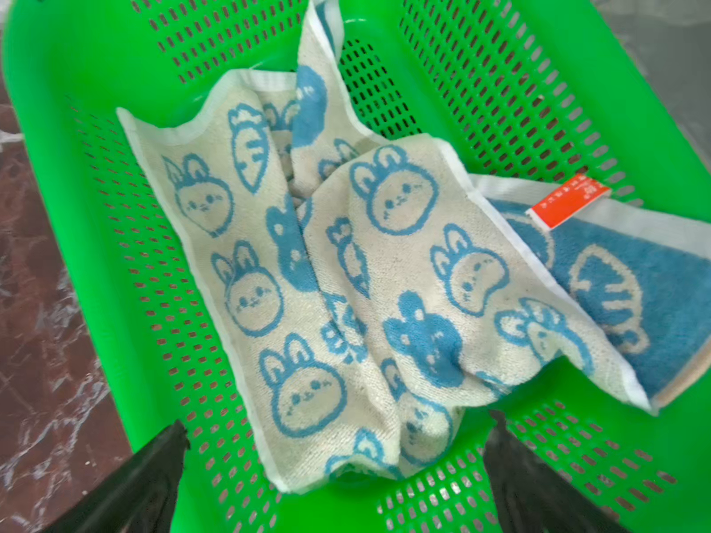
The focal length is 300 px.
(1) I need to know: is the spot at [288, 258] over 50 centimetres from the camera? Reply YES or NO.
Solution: NO
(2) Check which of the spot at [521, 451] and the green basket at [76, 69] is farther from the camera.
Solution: The green basket at [76, 69], it's more distant.
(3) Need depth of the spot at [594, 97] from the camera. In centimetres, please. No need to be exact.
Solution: About 16 centimetres from the camera.
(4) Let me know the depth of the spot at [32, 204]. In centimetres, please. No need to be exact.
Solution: I'd say 22 centimetres.
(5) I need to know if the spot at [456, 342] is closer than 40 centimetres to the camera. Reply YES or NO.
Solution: YES
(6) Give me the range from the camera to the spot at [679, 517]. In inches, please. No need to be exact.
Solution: Looks like 5 inches.
